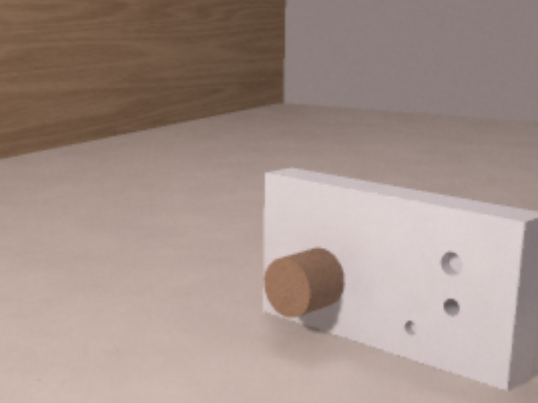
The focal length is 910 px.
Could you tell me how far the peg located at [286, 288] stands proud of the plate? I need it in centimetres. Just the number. 3.0
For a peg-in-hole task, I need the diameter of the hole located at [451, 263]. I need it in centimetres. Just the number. 1.2
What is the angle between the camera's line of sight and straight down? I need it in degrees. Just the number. 77
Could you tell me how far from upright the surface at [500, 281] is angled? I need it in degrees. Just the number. 0
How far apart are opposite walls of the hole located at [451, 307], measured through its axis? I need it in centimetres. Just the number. 0.9
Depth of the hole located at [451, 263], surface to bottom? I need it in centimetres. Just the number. 0.8
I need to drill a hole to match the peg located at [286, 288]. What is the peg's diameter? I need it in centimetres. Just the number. 3.4
